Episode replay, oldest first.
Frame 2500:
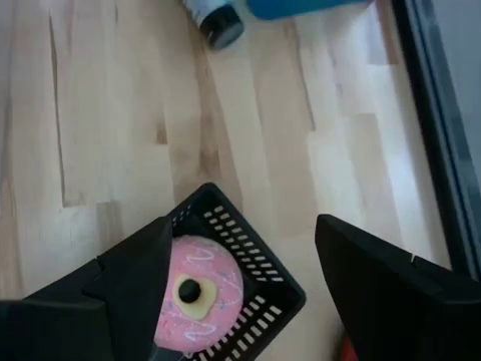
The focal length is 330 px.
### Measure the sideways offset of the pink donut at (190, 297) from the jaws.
In the left-right direction, the pink donut at (190, 297) is displaced from the claw by 34 mm to the left.

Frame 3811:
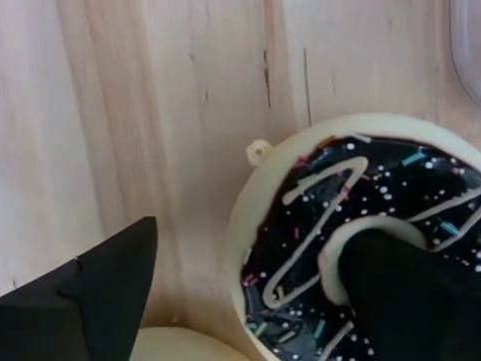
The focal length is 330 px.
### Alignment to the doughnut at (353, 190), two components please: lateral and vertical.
Depth aside, aligning with the doughnut at (353, 190) needs a move of 22 mm to the right and 25 mm up.

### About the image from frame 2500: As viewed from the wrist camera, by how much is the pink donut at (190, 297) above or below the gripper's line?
In the end effector frame, the vertical misalignment between the approach axis and the pink donut at (190, 297) is 116 mm down.

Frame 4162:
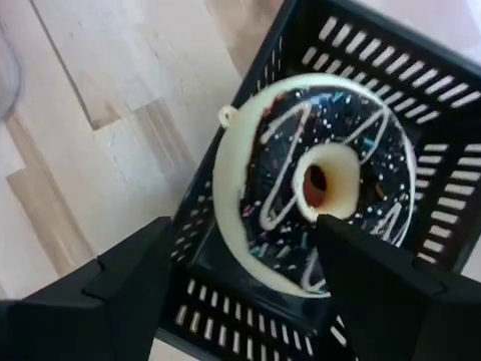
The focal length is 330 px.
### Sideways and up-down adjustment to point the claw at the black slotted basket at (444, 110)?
The horizontal and vertical correction to target the black slotted basket at (444, 110) is 97 mm to the right and 31 mm up.

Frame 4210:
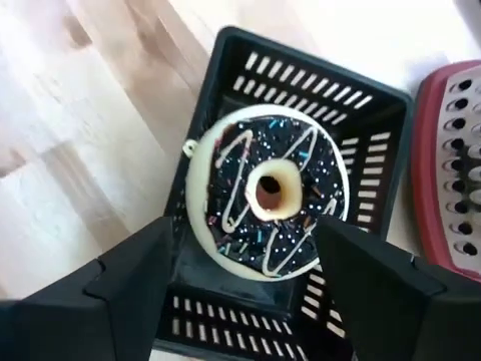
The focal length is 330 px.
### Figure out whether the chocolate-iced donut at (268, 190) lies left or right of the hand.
Measured against the claw, the chocolate-iced donut at (268, 190) lies right.

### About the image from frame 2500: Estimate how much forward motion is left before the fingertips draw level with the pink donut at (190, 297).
The approach-axis offset between the TCP and the pink donut at (190, 297) is 103 mm.

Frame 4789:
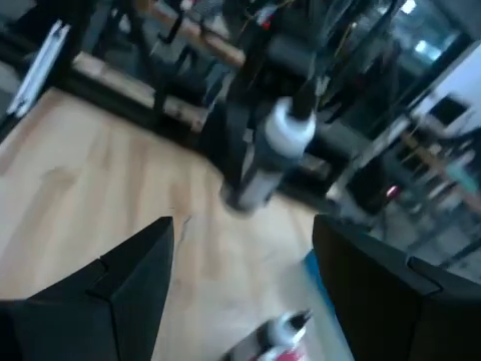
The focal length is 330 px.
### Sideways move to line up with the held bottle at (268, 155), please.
Relative to the jaws, the side-to-side position of the held bottle at (268, 155) is 18 mm to the right.

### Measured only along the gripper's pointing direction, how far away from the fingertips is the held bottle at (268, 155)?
In the pointing direction, the distance still to close between the jaws and the held bottle at (268, 155) is 97 mm.

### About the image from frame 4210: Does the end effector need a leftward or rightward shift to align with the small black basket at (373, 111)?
Relative to the end effector, the small black basket at (373, 111) falls on the right.

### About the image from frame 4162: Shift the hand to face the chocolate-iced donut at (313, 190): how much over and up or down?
In the plane normal to the approach direction, the tool must move to align with the chocolate-iced donut at (313, 190) by 27 mm to the right and 3 mm up.

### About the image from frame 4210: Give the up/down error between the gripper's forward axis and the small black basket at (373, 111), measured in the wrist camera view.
The end-effector-frame vertical offset from the gripper line to the small black basket at (373, 111) comes out to 25 mm up.

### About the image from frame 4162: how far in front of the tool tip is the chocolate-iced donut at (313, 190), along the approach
Counting only the direction the gripper points, the chocolate-iced donut at (313, 190) is ahead of the jaw tips by 28 mm.

